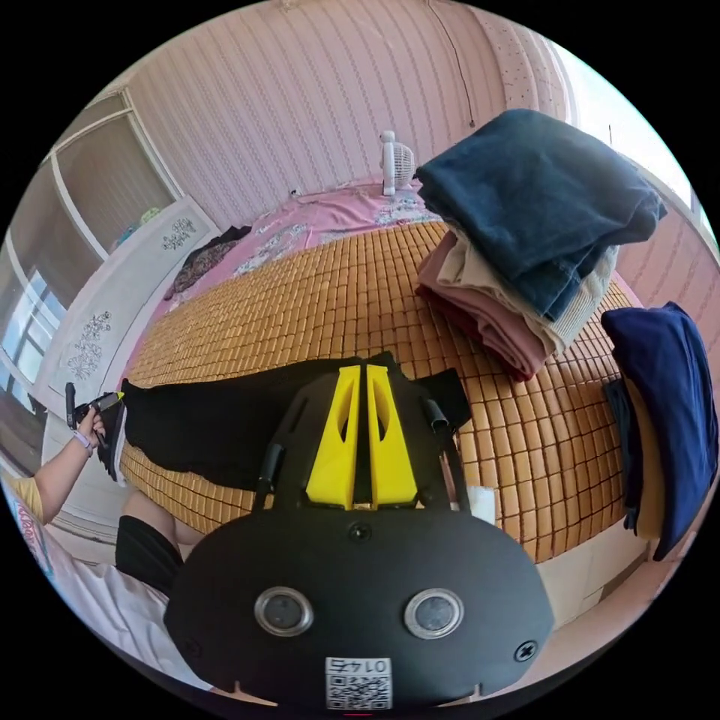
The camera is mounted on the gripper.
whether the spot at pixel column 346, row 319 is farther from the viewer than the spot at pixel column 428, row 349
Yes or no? Yes.
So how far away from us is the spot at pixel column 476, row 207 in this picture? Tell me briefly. Estimated at 0.153 metres.
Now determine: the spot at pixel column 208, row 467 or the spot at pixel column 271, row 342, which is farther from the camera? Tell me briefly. The spot at pixel column 271, row 342 is the farther one.
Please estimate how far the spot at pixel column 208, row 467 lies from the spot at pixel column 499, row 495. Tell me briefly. approx 0.419 metres
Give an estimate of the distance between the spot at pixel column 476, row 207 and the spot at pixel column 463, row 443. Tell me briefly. Around 0.254 metres, point to point.
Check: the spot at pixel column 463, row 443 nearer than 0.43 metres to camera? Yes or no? Yes.
